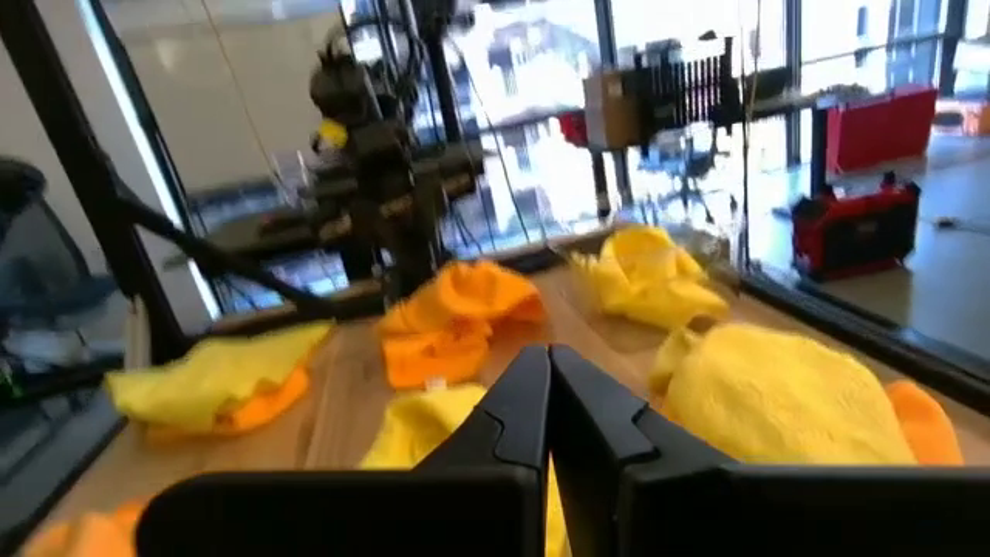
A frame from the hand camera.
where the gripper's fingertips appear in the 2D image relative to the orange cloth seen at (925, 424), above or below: Above.
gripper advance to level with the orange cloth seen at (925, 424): 171 millimeters.
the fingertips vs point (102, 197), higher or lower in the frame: Lower.
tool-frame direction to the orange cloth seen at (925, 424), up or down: Down.
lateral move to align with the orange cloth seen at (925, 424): 260 millimeters right.
